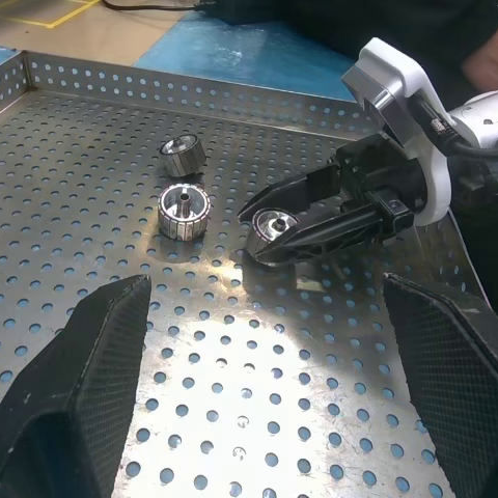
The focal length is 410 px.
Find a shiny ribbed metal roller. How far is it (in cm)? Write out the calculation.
Pixel: (184, 204)
Endpoints: (184, 184), (184, 240)
Span in pixels = 240 - 184 = 56 px
True span ≈ 3.9 cm
Depth = focal length × true span / span in pixels = 410 × 3.9 / 56 = 28.6 cm
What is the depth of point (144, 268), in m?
0.26
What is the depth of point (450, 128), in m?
0.20
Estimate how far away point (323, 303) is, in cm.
25.4
